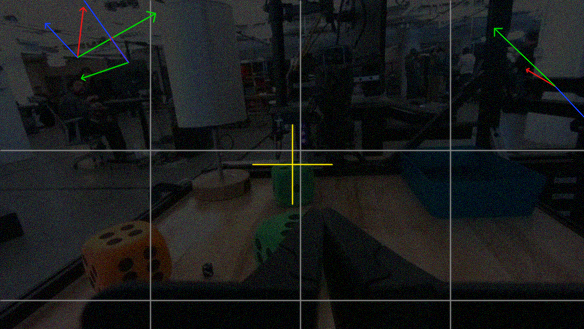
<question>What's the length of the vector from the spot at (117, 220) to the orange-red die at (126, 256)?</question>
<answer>~2.81 meters</answer>
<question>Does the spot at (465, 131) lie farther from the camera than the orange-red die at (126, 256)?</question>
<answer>yes</answer>
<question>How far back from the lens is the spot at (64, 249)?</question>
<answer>~2.27 meters</answer>
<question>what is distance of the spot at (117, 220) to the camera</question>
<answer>~2.72 meters</answer>
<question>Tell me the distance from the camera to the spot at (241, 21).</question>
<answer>~4.68 meters</answer>
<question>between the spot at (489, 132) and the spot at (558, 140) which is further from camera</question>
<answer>the spot at (558, 140)</answer>
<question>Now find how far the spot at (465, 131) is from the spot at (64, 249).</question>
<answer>~2.80 meters</answer>
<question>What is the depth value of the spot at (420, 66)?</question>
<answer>~4.42 meters</answer>
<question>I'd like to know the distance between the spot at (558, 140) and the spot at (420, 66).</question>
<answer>~1.98 meters</answer>
